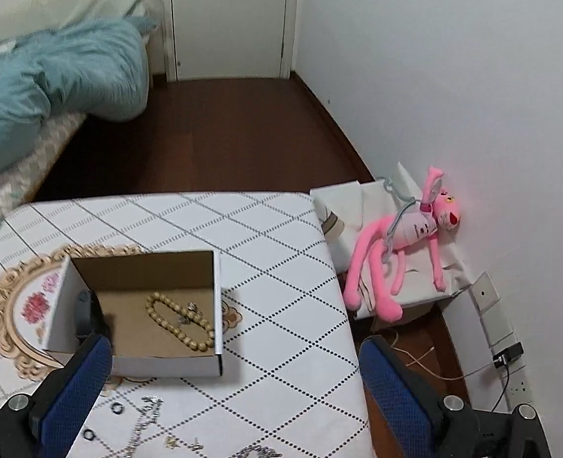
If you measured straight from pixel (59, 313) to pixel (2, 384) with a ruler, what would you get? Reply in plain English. About 15.1 centimetres.
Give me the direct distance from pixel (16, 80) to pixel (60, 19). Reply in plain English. Straight line: 161.6 centimetres.
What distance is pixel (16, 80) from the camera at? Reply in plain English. The camera is 44.5 centimetres from pixel (16, 80).
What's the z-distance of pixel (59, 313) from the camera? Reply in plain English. Somewhere near 25.0 centimetres.
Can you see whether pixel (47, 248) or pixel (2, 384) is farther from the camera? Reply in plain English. Pixel (47, 248) sits farther back.
